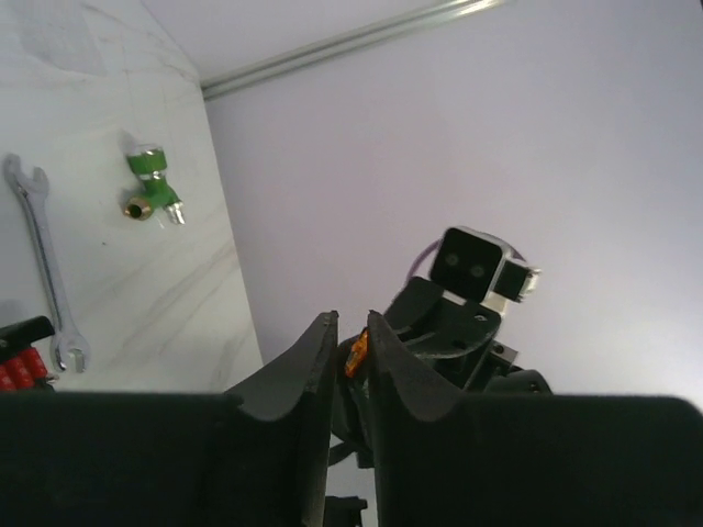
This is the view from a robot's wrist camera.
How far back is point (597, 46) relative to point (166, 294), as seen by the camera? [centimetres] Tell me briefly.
My estimate is 28.8cm.
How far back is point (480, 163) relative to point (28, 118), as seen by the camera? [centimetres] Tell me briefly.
My estimate is 44.6cm.
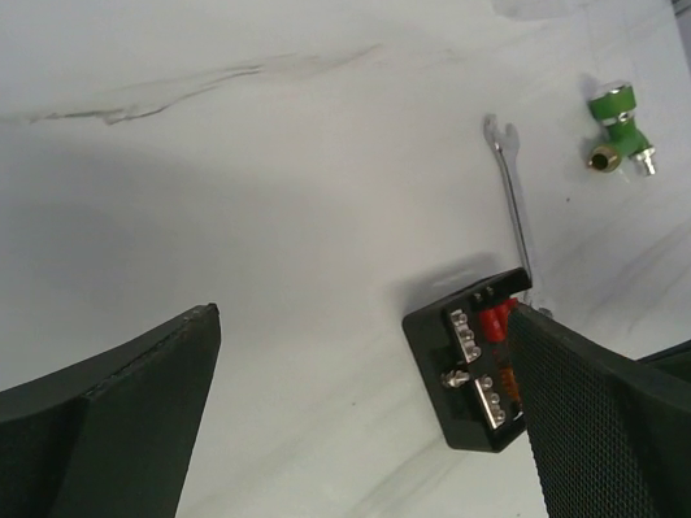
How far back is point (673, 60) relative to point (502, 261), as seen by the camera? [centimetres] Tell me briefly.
My estimate is 29.1cm.
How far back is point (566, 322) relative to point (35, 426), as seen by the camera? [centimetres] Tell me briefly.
My estimate is 31.4cm.
